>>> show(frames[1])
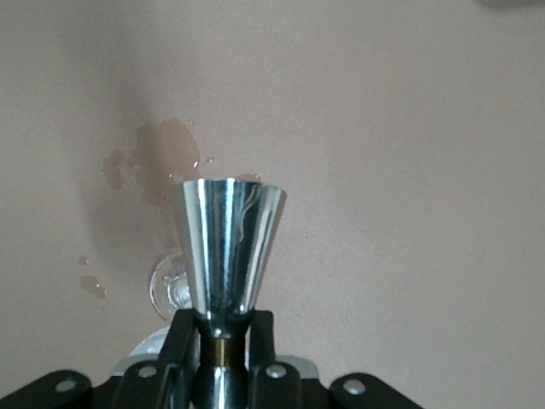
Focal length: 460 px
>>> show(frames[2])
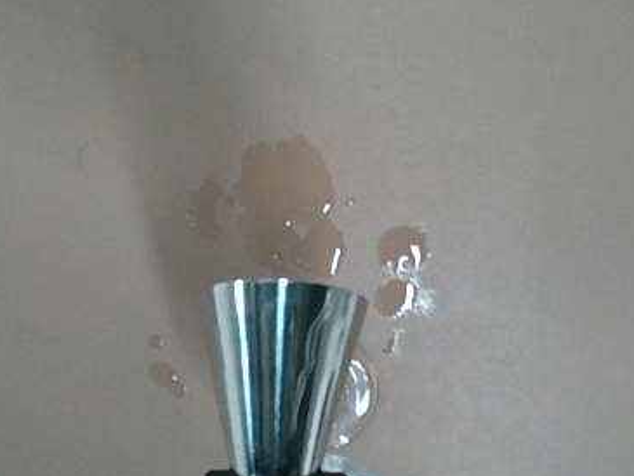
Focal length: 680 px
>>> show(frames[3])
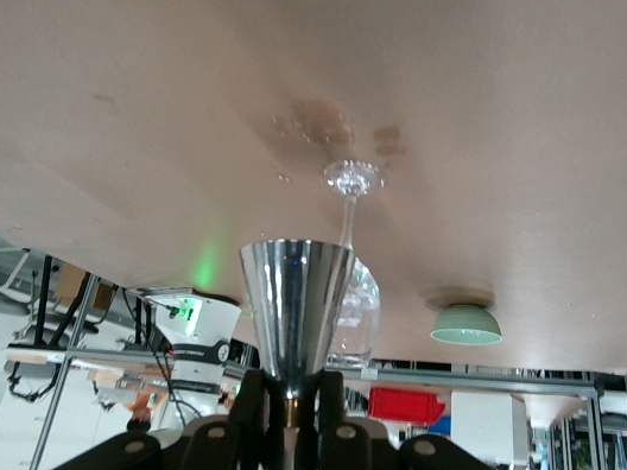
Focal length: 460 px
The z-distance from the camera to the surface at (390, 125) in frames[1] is 0.351 metres.
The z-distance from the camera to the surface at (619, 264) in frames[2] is 0.334 metres.
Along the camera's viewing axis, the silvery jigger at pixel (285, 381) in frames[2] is 0.139 metres out.
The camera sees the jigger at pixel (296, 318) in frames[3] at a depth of 0.142 metres.
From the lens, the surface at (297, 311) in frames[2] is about 0.142 metres away.
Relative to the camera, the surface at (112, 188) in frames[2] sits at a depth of 0.328 metres.
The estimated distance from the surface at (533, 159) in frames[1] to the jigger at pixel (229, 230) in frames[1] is 0.327 metres.
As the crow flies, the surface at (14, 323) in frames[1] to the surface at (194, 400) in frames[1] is 0.275 metres.
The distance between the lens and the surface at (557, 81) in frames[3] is 0.338 metres.
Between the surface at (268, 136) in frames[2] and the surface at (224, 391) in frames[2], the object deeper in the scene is the surface at (268, 136) in frames[2].
